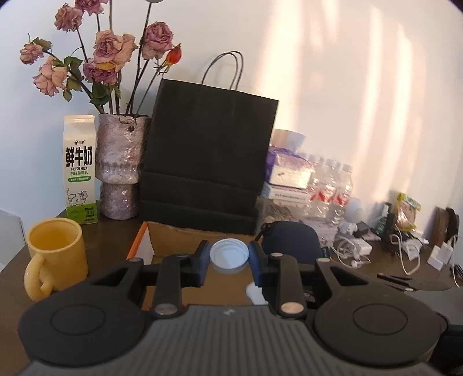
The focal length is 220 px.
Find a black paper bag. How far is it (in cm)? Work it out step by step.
Position in the image: (208, 156)
Opposite edges: (145, 148), (265, 169)
Apparent size = sqrt((265 - 145)^2 + (169 - 148)^2) = 122 px
True size ≈ 26.1 cm
Distance = focal length * true size / apparent size = 220 * 26.1 / 122 = 47.1 cm
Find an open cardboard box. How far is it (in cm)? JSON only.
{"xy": [174, 236], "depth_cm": 36.5}
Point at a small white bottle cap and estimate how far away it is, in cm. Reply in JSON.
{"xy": [229, 255], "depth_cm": 13.0}
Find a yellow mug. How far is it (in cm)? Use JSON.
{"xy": [55, 254], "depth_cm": 20.5}
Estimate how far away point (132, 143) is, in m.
0.415
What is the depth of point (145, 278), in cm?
8.9
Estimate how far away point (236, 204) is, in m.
0.480
